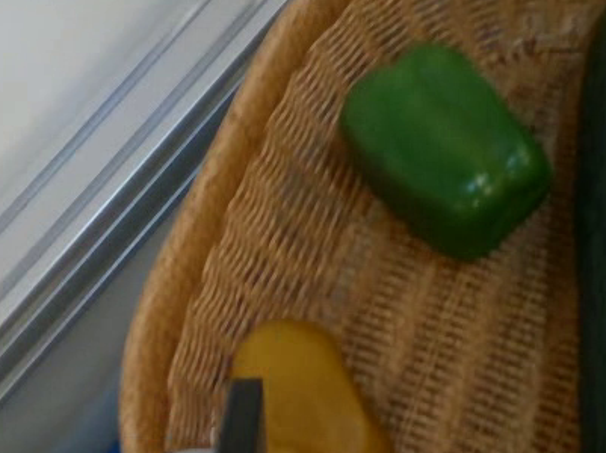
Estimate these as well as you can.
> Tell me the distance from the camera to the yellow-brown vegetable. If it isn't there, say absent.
0.330 m
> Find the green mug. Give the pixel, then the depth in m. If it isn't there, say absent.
absent
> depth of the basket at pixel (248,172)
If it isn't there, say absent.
0.394 m
